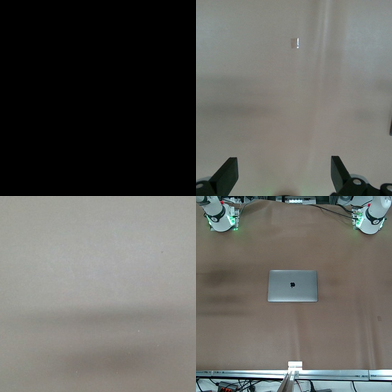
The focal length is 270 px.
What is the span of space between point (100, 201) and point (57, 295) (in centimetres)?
19.3

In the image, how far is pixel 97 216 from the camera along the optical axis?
1.730ft

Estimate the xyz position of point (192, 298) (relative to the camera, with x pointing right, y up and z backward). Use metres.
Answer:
(0.188, -0.008, -0.529)

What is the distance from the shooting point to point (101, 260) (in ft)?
1.739

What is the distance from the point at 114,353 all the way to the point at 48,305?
0.160 metres

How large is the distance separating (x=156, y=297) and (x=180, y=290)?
50 millimetres

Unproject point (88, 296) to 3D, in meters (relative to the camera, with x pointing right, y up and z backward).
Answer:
(-0.019, -0.006, -0.533)

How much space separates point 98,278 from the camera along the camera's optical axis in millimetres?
531

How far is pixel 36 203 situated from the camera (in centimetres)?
52.9

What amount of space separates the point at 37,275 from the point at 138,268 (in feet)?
0.632

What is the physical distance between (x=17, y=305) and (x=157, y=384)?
12.66 inches

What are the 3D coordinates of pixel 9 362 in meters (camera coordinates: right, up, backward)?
(-0.176, -0.136, -0.540)

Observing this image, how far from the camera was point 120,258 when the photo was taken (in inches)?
20.83

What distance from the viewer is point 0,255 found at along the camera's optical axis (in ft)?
1.751

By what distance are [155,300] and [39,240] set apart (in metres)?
0.247

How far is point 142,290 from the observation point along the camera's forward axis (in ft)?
1.740

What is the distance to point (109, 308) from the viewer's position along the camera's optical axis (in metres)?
0.533

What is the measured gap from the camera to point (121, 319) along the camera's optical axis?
0.533 m
